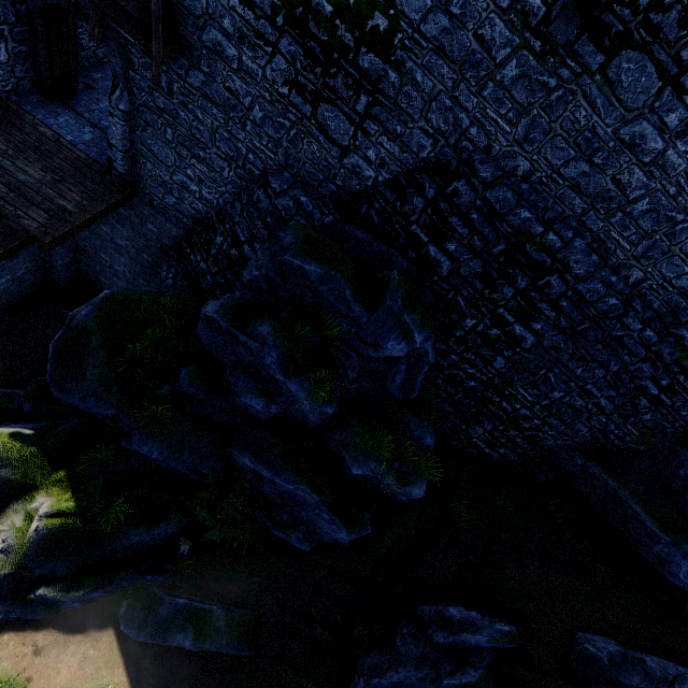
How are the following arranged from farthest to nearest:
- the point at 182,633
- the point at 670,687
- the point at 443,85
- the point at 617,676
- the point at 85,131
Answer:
the point at 85,131, the point at 182,633, the point at 617,676, the point at 670,687, the point at 443,85

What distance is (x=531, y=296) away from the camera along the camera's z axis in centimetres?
795

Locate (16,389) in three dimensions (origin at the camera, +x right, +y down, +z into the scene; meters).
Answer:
(-10.23, 1.43, 10.75)

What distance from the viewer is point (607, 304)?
25.1 feet

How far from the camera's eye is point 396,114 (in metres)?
6.67

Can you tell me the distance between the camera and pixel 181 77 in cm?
744

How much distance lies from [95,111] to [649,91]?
13609 mm

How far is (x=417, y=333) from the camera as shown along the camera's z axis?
757 cm

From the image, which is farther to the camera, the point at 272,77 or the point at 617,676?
the point at 617,676

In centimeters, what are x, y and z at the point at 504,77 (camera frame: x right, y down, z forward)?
(271, -448, 580)

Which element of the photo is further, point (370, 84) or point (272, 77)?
point (272, 77)

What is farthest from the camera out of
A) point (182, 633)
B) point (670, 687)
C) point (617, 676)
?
point (182, 633)

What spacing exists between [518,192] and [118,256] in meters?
12.8

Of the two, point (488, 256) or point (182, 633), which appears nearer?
point (488, 256)

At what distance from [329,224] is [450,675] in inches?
453

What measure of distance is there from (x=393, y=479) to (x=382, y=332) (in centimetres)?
402

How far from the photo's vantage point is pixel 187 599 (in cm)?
938

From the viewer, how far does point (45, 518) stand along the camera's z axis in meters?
8.27

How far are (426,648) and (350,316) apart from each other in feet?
30.8

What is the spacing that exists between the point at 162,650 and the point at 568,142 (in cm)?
1548

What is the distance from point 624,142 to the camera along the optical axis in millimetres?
5906

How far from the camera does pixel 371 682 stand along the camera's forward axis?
8.84 m

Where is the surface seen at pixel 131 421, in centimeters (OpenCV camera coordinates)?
(-542, 199, 879)
